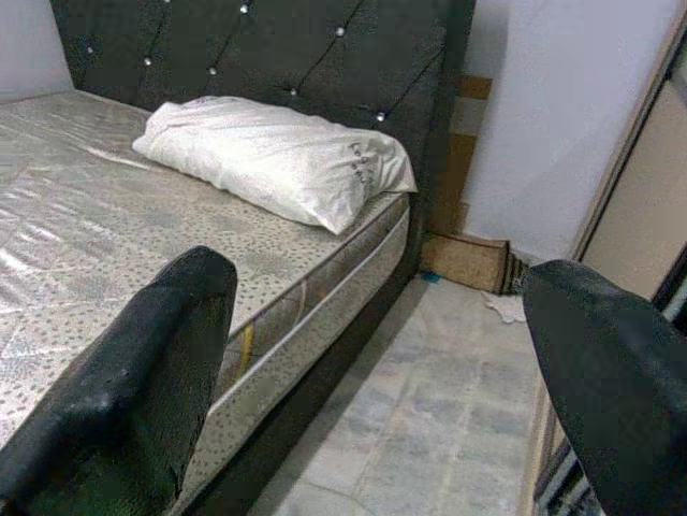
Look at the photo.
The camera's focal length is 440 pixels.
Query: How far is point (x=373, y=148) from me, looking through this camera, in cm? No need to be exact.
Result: 99
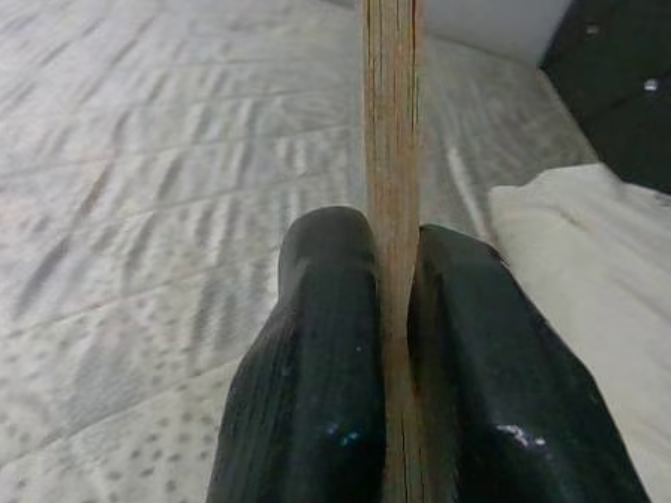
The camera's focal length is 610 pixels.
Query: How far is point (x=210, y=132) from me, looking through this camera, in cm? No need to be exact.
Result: 78
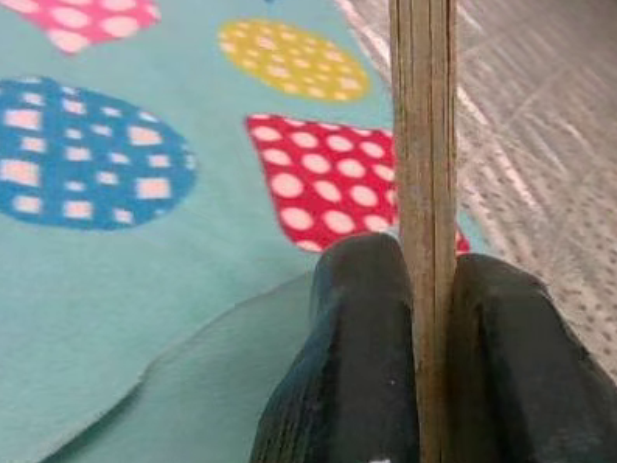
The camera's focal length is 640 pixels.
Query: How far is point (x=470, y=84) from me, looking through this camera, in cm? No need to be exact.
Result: 66
